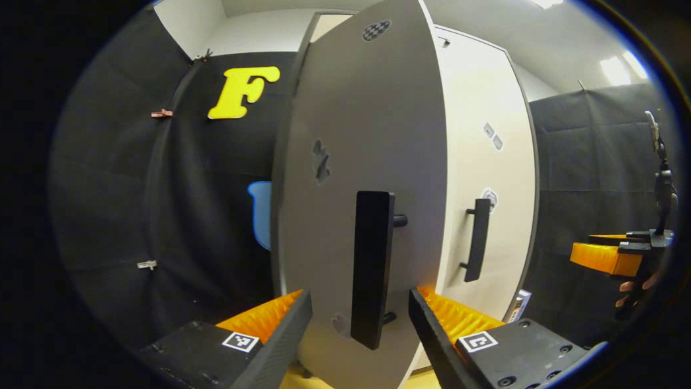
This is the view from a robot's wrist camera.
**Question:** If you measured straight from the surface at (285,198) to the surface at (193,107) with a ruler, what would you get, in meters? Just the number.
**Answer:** 0.820

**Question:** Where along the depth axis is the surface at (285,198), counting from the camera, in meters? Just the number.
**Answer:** 0.317

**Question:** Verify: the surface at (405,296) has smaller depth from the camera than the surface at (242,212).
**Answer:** Yes.

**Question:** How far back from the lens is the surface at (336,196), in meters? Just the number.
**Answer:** 0.220

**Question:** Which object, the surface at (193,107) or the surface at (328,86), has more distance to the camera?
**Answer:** surface at (193,107)

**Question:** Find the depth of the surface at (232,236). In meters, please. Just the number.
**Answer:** 0.763

